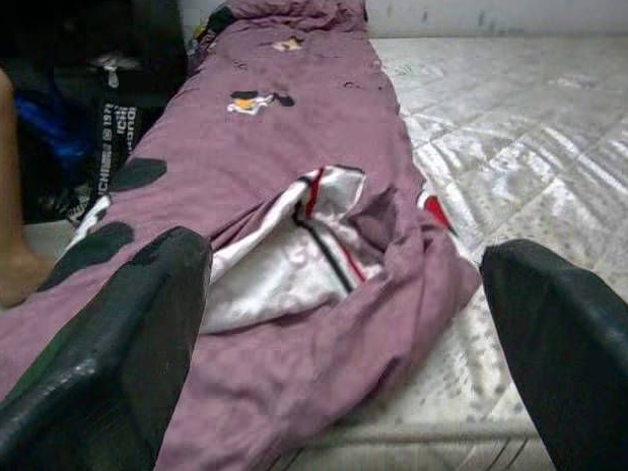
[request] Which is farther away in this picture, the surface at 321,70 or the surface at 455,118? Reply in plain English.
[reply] The farther one is the surface at 321,70.
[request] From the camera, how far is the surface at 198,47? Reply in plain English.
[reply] Depth: 1.312 m.
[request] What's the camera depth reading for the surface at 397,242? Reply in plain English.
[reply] Close to 0.326 m.
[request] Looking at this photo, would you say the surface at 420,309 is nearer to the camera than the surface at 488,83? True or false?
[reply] True
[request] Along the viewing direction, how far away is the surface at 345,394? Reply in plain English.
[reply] 0.256 m.
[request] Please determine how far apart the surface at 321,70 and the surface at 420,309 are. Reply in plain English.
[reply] My estimate is 0.762 m.
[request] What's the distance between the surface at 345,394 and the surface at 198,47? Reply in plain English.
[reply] approx 1.323 m
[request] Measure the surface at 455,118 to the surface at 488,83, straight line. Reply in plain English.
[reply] 0.257 m
